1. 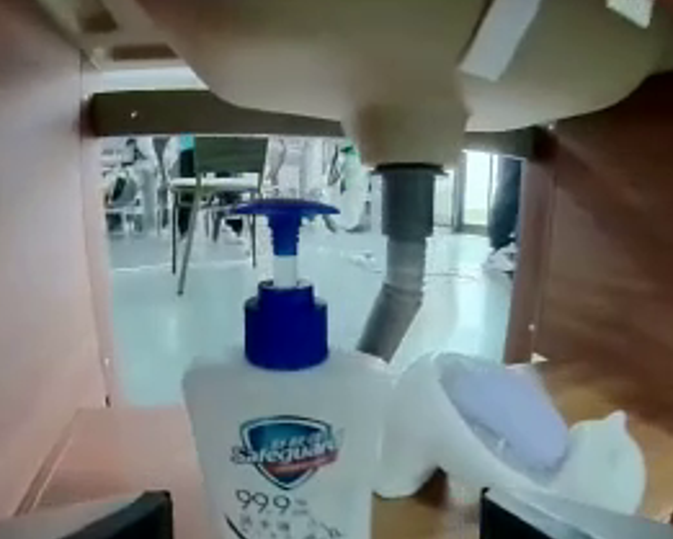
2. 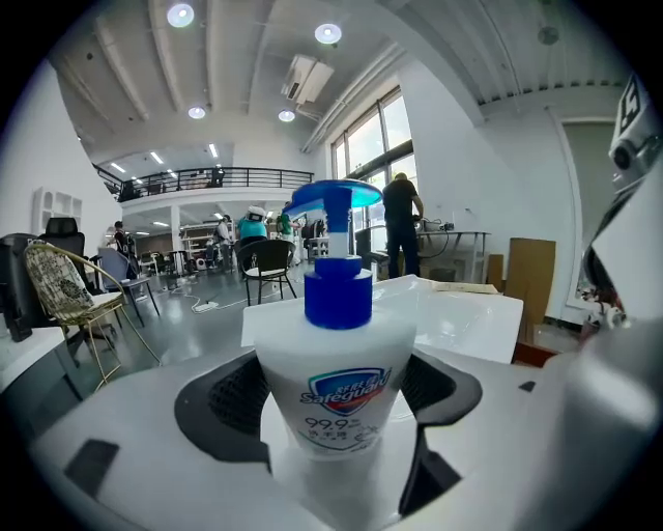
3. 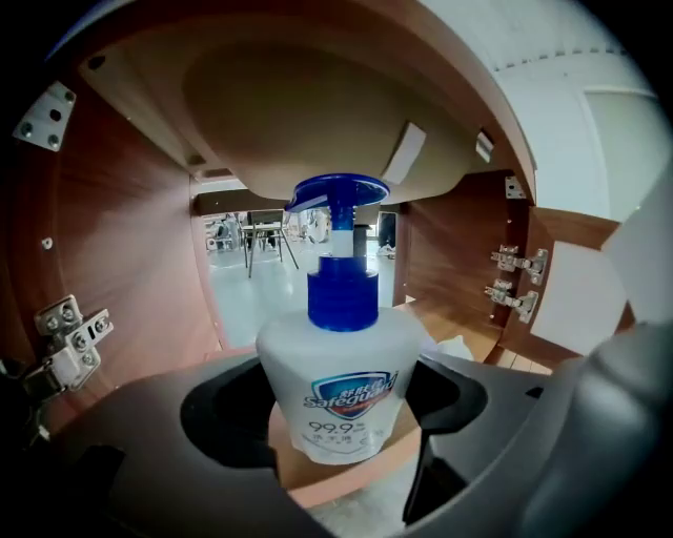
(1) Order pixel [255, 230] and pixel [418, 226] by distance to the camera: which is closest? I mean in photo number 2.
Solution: Pixel [418, 226].
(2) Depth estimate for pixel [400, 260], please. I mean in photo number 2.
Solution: It's roughly 2.229 meters from the lens.
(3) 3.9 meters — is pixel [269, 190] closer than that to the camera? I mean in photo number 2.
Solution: no
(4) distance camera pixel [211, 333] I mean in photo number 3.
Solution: It's roughly 0.261 meters from the lens.
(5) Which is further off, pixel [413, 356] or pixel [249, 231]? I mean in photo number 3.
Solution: I'd go with pixel [249, 231].
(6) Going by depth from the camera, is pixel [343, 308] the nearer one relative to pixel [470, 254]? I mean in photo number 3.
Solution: yes
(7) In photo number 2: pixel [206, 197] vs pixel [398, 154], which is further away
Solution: Pixel [206, 197], I'd say.
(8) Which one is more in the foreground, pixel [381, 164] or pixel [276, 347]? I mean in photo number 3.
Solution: Closer: pixel [276, 347]
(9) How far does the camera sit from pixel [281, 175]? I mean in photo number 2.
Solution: Its depth is about 5.132 meters.
